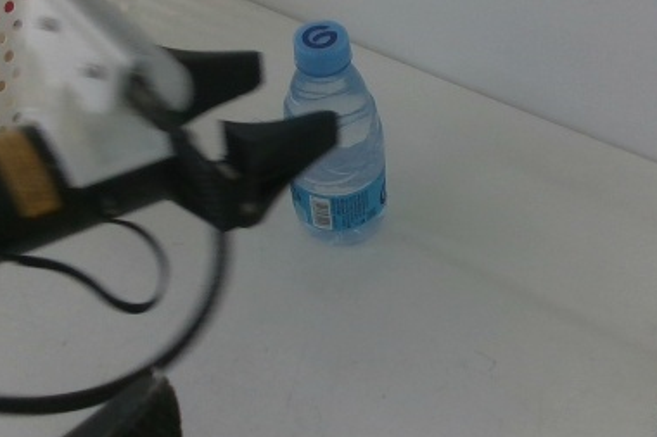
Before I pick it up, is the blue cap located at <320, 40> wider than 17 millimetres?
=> yep
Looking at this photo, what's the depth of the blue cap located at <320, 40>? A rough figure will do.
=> 18 inches
